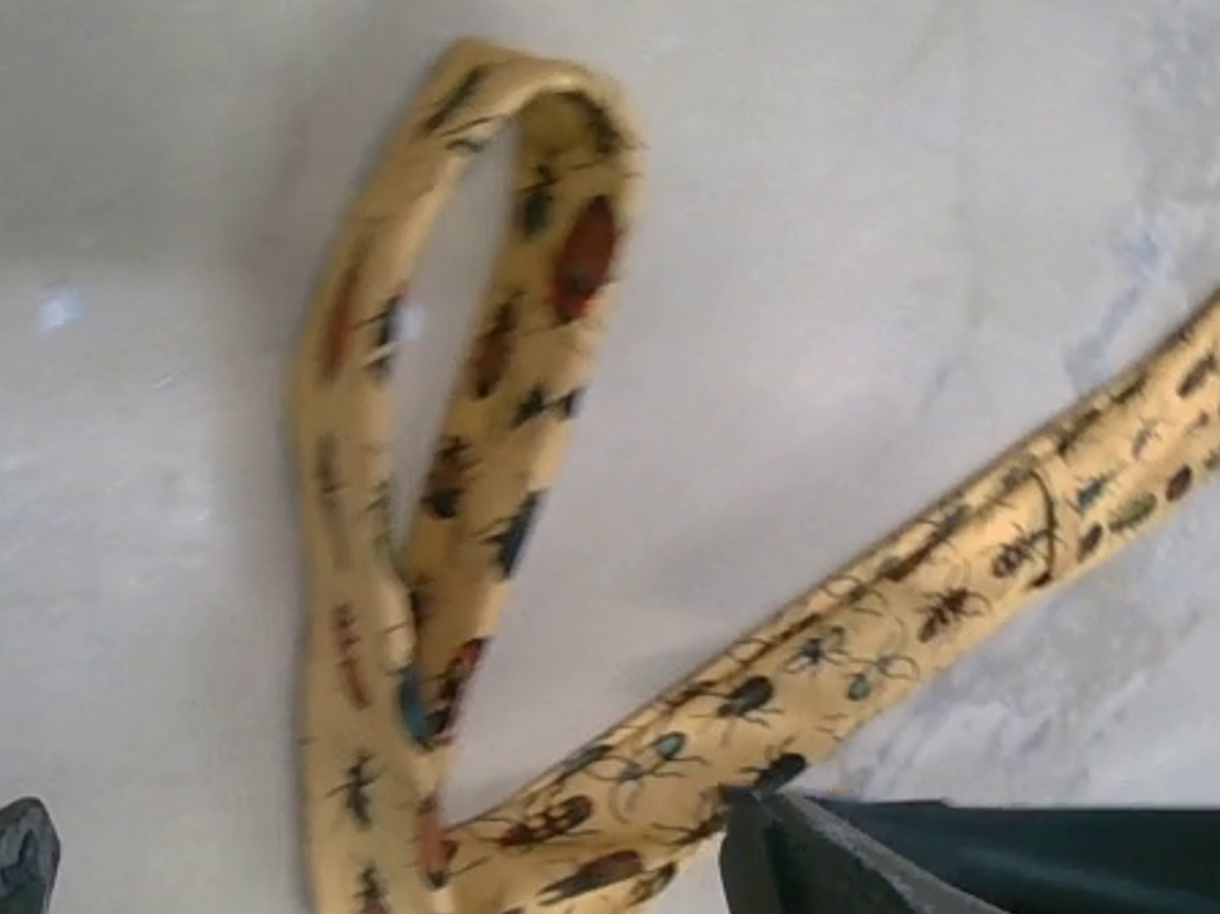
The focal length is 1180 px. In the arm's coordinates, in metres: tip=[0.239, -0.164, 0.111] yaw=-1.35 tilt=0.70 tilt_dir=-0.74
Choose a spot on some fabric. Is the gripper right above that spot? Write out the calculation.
Fabric: pixel (492, 898)
Where the gripper would land: (129, 560)
Error right in the picture: about 0.075 m
Error up in the picture: about -0.105 m
Picture right, in the arm's axes = (cos(yaw), sin(yaw)) = (cos(-1.35), sin(-1.35)) = (0.219, -0.976)
Picture up, in the arm's axes = (-sin(yaw), cos(yaw)) = (0.976, 0.219)
Move = error right * picture right + error up * picture up = 0.075 * (0.219, -0.976) + (-0.105) * (0.976, 0.219) = (-0.086, -0.096) m
New position = tip + move = (0.239, -0.164) + (-0.086, -0.096) = (0.153, -0.260) m
Distance to move = sqrt((-0.086)^2 + (-0.096)^2) = 0.129 m
Lined up (within 0.02 m)? 0.129 >= 0.02, so no
